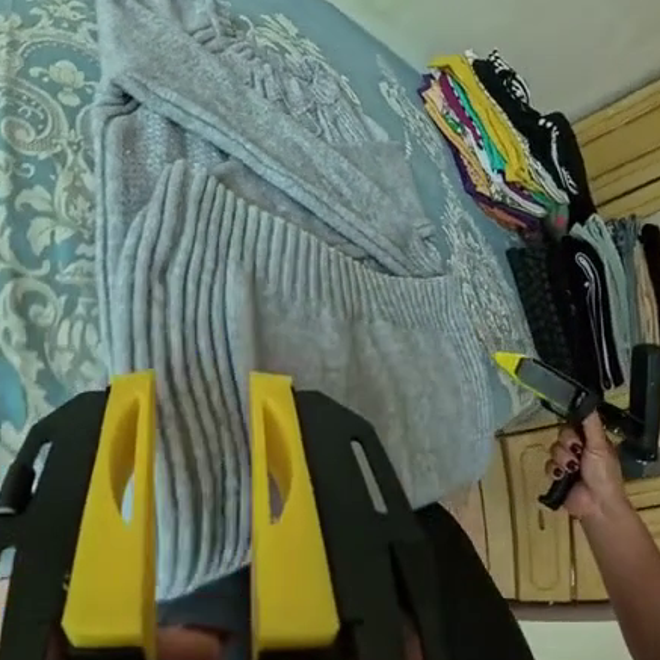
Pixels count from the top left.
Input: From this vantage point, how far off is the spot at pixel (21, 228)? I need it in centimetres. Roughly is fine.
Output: 18 cm
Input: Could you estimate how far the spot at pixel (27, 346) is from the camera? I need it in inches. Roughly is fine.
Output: 6 in
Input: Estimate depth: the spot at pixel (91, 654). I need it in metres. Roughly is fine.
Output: 0.05 m
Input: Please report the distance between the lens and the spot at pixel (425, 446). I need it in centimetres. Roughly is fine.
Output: 36 cm
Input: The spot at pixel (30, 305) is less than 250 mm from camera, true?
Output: yep
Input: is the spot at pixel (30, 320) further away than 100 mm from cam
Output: yep
